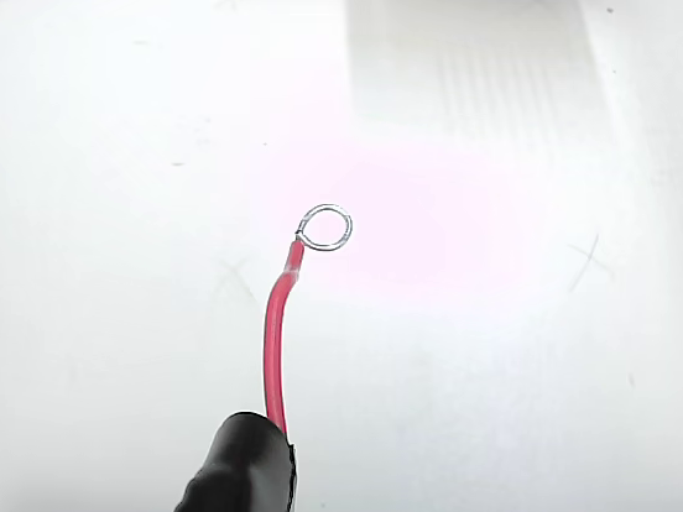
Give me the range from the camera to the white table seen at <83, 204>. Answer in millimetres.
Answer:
approx. 265mm
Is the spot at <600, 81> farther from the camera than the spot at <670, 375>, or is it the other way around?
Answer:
the spot at <600, 81>
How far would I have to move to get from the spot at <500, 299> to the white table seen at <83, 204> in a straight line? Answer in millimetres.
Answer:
approx. 135mm
